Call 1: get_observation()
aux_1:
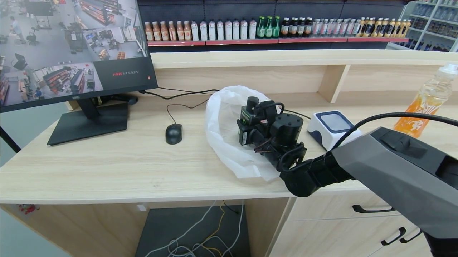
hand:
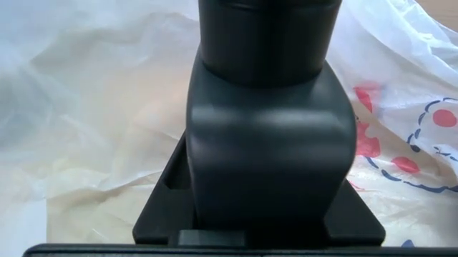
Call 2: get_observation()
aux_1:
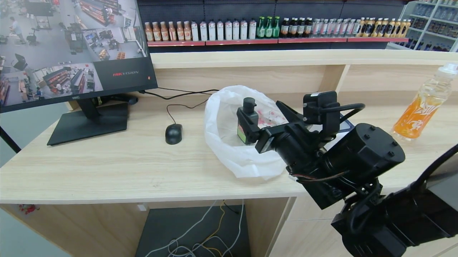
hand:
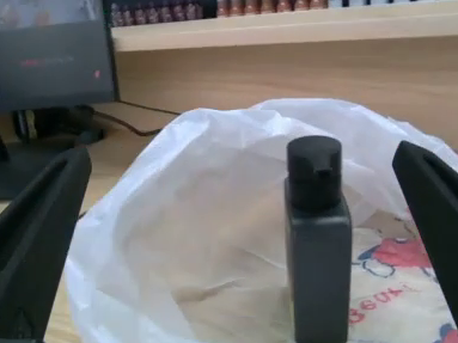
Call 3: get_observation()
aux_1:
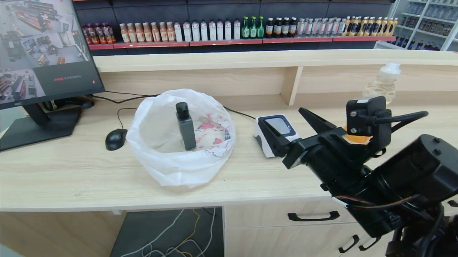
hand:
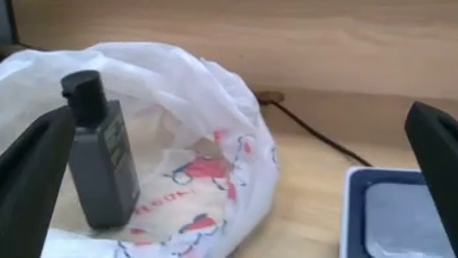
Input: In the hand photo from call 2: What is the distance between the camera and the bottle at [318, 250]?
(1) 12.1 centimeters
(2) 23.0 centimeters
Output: (2)
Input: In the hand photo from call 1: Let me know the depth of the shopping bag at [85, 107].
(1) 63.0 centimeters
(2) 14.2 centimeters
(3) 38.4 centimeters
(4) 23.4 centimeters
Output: (2)
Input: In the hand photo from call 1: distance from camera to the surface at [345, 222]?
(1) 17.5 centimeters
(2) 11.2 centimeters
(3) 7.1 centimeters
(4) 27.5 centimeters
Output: (3)
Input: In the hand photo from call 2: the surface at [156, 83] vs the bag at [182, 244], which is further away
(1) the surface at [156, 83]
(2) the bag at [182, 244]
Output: (1)
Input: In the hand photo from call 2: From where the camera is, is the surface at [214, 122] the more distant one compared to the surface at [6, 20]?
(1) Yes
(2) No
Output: (2)
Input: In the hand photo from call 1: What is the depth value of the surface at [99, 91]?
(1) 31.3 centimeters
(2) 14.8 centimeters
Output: (2)
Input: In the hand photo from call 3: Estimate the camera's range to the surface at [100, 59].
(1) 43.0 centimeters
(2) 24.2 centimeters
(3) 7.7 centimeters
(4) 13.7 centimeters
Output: (1)
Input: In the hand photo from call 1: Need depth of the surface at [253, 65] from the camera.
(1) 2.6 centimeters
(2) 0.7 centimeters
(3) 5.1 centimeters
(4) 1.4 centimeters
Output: (3)
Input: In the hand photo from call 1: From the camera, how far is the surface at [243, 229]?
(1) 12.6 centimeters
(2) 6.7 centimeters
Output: (2)
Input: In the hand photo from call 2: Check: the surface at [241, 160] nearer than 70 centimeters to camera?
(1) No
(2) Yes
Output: (2)
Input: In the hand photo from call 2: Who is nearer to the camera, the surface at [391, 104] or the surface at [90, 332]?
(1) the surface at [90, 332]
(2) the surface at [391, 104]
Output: (1)
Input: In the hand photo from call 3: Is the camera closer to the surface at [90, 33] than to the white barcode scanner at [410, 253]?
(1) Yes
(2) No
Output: (2)
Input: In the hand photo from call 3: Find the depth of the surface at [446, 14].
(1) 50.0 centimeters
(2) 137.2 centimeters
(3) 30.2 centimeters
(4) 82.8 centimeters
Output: (1)
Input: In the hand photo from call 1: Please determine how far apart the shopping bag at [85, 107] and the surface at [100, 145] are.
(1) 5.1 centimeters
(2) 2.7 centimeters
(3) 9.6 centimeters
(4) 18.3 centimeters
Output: (2)
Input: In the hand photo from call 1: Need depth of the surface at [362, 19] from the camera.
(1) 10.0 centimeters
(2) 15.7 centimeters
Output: (2)
